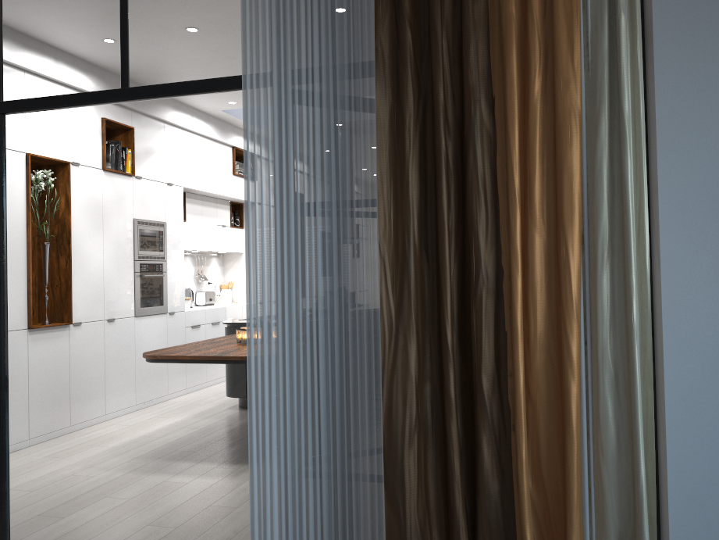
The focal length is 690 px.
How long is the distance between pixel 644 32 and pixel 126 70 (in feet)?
6.68

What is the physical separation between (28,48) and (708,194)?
2.81 m

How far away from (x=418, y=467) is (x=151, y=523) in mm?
2288

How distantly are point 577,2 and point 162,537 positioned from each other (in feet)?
10.4

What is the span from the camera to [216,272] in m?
9.87

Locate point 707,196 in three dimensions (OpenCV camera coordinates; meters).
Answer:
(1.06, -0.22, 2.09)

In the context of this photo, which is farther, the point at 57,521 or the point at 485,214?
the point at 57,521

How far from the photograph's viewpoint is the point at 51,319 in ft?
20.2

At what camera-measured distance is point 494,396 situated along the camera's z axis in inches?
85.2

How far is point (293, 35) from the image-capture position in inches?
95.1

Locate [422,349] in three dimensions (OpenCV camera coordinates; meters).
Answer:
(0.20, 0.25, 2.20)

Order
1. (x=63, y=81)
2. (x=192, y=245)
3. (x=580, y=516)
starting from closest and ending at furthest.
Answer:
1. (x=580, y=516)
2. (x=63, y=81)
3. (x=192, y=245)

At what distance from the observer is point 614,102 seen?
2.11 m

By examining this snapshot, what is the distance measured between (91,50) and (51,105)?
30 centimetres

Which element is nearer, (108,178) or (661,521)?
(661,521)

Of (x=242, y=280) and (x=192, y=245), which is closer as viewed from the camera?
(x=192, y=245)

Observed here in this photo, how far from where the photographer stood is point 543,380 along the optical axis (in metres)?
2.13

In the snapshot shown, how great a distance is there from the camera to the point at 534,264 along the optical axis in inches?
84.2

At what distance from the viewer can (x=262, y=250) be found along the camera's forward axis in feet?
8.03

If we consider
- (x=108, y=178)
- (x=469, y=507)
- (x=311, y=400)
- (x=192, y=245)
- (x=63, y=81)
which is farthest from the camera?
(x=192, y=245)

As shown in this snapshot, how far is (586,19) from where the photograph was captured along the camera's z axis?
2138 millimetres

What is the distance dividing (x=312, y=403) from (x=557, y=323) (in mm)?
880

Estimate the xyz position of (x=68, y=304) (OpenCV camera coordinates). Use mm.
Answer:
(-2568, 302, 6121)
